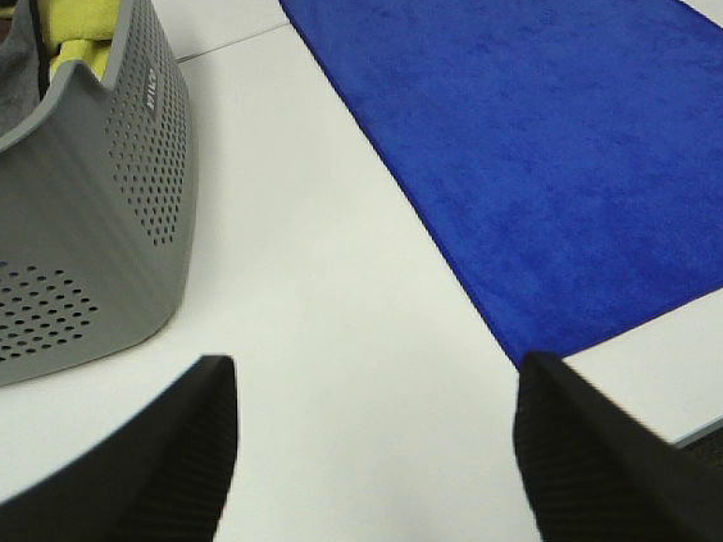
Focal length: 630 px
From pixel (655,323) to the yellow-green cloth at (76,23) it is 46.8 cm.
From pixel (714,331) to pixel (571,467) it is 35.0 cm.
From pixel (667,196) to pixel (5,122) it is 48.7 cm.
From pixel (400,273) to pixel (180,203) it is 18.4 cm.
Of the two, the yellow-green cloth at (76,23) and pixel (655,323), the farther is the yellow-green cloth at (76,23).
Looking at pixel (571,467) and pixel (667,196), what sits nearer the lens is pixel (571,467).
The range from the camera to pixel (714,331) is 39.1 cm.
